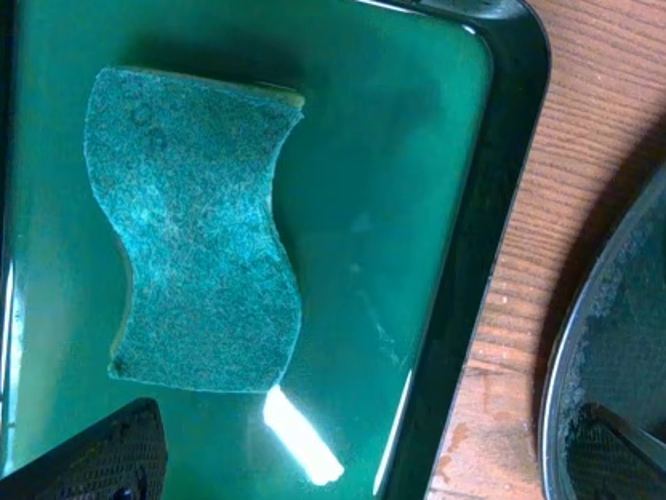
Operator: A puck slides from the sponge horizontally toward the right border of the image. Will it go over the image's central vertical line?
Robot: yes
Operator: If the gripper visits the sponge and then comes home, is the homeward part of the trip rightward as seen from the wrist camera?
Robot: yes
